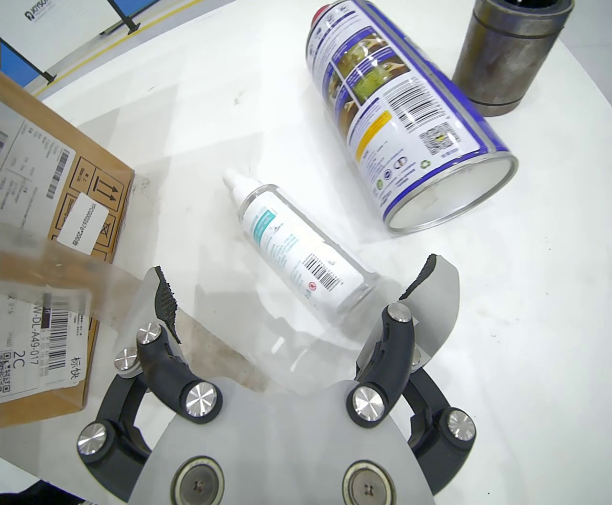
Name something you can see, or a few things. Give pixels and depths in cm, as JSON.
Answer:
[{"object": "bottle", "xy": [298, 247], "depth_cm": 12.9}, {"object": "spray can", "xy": [401, 128], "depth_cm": 11.1}, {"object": "cylinder", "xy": [511, 58], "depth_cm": 11.9}]

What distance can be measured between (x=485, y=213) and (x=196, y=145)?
0.261 m

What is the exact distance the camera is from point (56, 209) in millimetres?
185

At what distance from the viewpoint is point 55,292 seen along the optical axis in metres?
0.170

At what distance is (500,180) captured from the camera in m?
0.111

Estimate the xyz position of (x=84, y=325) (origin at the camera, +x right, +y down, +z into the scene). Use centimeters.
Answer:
(-17.6, 7.3, 19.1)

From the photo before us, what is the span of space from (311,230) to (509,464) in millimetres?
164

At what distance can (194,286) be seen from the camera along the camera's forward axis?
7.33 inches

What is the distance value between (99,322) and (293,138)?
0.239 m

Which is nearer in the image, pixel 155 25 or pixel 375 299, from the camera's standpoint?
pixel 375 299

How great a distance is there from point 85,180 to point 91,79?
0.324 meters

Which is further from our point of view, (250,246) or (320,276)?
(250,246)

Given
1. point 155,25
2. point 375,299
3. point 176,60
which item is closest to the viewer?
point 375,299

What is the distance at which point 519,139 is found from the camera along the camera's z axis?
15.2cm

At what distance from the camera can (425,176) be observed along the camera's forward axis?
4.00 inches

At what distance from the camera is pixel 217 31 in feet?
1.007

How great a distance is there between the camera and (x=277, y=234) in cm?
13.5

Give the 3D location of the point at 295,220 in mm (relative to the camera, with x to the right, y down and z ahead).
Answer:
(1, -12, 137)
